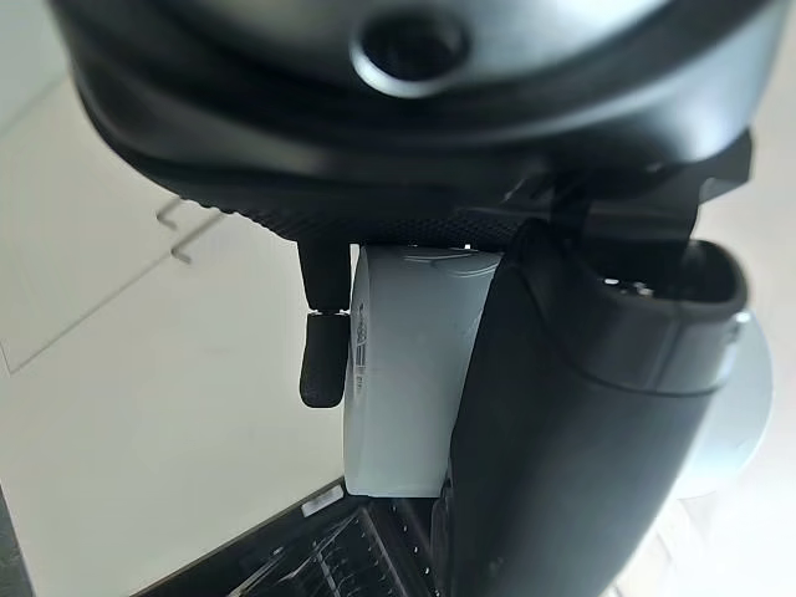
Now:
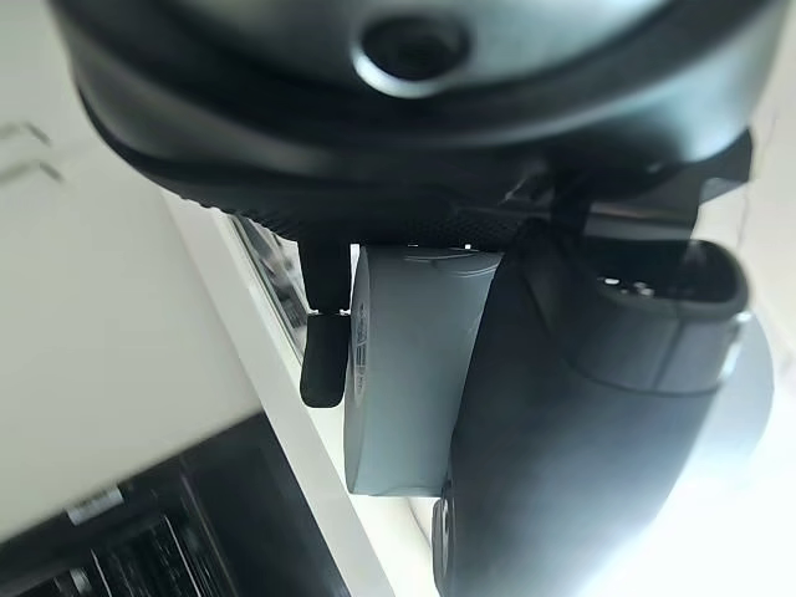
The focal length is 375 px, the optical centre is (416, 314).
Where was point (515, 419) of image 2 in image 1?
on the gripper
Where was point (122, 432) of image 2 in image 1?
[336, 424]
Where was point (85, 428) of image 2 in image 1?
[305, 420]
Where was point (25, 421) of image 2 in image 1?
[257, 413]
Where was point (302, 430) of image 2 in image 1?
hidden
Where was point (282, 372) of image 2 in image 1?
hidden
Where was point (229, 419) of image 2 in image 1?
hidden
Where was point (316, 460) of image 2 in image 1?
hidden
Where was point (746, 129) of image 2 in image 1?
on the gripper
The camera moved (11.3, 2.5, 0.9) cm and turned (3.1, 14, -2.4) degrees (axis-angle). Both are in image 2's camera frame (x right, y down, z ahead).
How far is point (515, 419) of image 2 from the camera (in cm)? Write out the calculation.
Match in image 1: it moves with the camera, so can't triangulate
Estimated depth ≈ 6.3 cm
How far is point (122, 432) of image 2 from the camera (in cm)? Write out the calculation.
Match in image 1: (336, 424)
Lens distortion: small
Without the rotation = (336, 424) rotated by (-3.1, -14, 2.4) degrees = (224, 452)
Parallax in x = 224 − 122 = 102 px
Pixels from centre = 224 − 416 = -192 px
Depth = (focal length × move right − pixels from centre × move ahead) ÷ parallax = (375 × 11.3 − (-192) × 0.9) ÷ 102 = (4237.5 − (-172.8)) ÷ 102 = 4410.3 ÷ 102 = 43.2 cm
